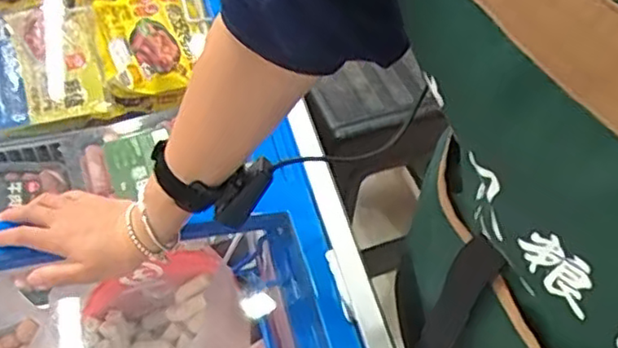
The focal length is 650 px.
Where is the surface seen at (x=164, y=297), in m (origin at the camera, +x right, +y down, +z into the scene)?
(-0.184, 0.158, 0.813)

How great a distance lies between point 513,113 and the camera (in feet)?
0.880

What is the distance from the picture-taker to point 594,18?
0.229m

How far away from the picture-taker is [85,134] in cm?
89.9

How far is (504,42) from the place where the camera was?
0.877ft

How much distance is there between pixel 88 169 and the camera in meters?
0.837

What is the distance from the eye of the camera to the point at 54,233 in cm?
58.6

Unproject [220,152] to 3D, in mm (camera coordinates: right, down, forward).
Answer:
(-72, -17, 522)

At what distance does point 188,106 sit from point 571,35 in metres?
0.338

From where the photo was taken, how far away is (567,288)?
285 millimetres

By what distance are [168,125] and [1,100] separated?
0.898 feet

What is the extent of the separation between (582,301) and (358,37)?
19.3 cm

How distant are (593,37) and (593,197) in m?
0.058

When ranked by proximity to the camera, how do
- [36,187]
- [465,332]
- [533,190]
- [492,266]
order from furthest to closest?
[36,187] → [465,332] → [492,266] → [533,190]

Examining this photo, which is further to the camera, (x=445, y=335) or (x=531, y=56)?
(x=445, y=335)

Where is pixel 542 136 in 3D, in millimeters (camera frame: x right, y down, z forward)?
(89, -14, 258)

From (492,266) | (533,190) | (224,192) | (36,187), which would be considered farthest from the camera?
(36,187)

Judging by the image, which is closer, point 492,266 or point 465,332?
point 492,266

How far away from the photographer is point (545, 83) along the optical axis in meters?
0.251

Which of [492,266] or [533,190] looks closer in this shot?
[533,190]

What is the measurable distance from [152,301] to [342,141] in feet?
1.281

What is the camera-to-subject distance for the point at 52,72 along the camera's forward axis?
2114mm

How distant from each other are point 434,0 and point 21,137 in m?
0.767
